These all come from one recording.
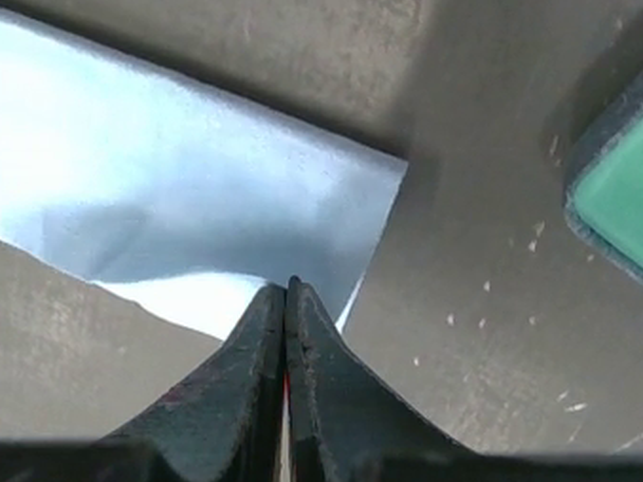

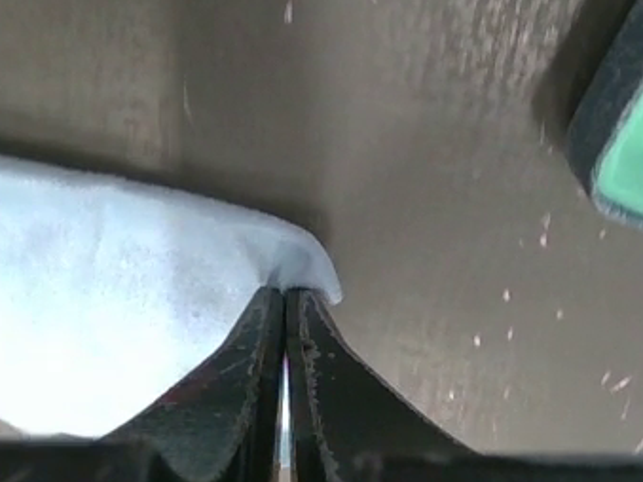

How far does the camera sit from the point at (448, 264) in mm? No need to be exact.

Roughly 150mm.

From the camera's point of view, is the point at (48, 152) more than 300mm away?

no

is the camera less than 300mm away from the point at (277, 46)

yes

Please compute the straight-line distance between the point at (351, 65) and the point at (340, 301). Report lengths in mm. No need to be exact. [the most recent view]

Best guess: 50mm.

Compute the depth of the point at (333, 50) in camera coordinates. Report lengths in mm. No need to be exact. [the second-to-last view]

Maybe 145mm.

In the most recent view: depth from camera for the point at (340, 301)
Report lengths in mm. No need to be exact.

155mm.

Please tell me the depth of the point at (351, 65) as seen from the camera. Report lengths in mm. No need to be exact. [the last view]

128mm.

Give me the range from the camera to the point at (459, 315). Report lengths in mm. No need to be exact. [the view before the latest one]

170mm.

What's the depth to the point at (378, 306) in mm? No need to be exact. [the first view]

The depth is 175mm.

